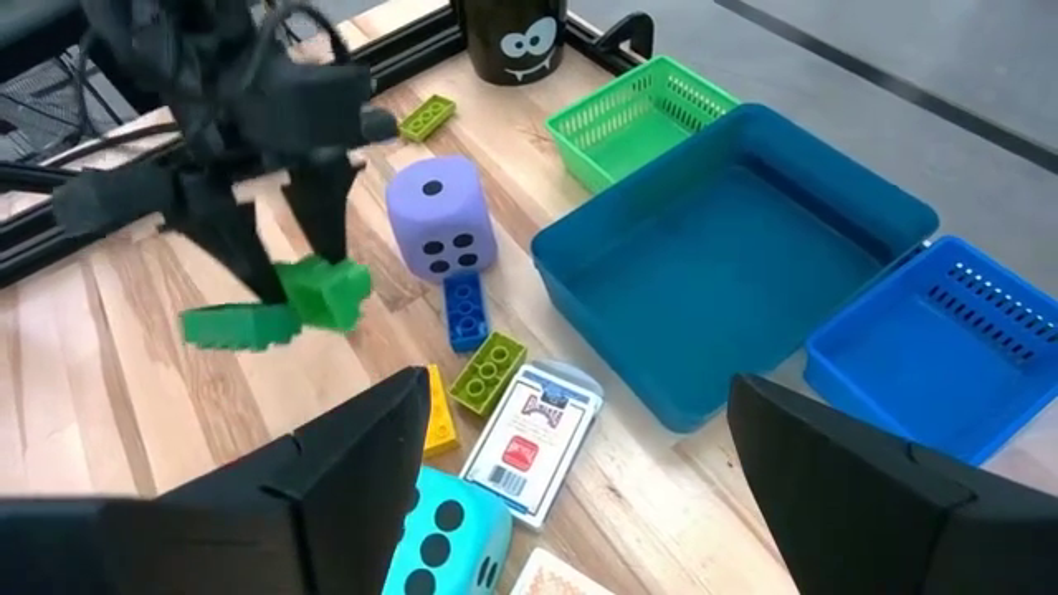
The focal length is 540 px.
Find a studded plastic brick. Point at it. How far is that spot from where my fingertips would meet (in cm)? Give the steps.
Where the fingertips would meet: at (582, 390), depth ≈ 10.9 cm
Studded plastic brick: at (483, 380), depth ≈ 41.3 cm
Forward = object depth − fingertip depth = 41.3 − 10.9 = 30.4 cm
Right of the fingertips ≈ -4.7 cm
Down from the fingertips ≈ 4.4 cm
Straight-line distance = √(forward² + right² + down²) = √(30.4² + (-4.7)² + 4.4²) = 31.1 cm
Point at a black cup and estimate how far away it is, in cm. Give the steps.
Position in the image: (513, 27)
Opposite edges: (467, 42), (561, 42)
Apparent size = 561 − 467 = 94 px
Physical size ≈ 10.5 cm
Depth = focal length × physical size / apparent size = 540 × 10.5 / 94 = 60.3 cm
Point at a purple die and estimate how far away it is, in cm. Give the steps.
Position in the image: (435, 197)
Opposite edges: (423, 160), (455, 273)
Apparent size = √((455 − 423)² + (273 − 160)²) = 117 px
Physical size ≈ 9.9 cm
Depth = focal length × physical size / apparent size = 540 × 9.9 / 117 = 45.7 cm
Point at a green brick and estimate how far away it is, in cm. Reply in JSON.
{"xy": [435, 109], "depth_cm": 59.7}
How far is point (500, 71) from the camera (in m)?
0.612
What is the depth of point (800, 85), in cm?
187.0
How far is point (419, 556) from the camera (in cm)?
29.2
